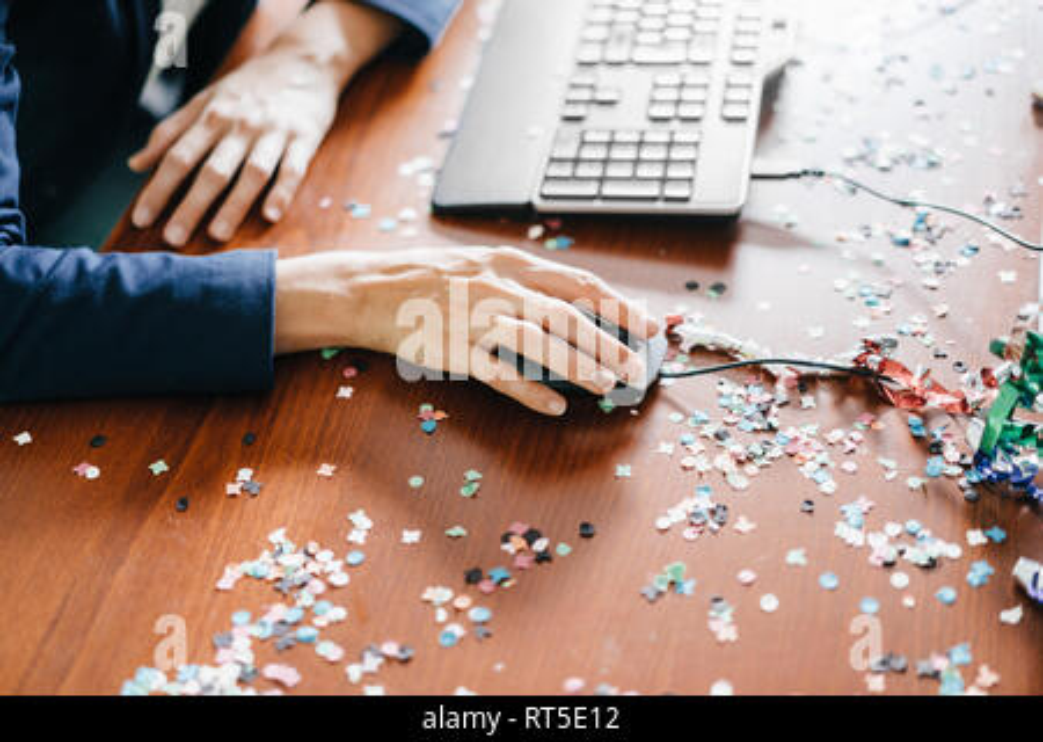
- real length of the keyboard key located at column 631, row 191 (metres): 0.034
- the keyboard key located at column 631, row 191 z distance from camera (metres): 0.884
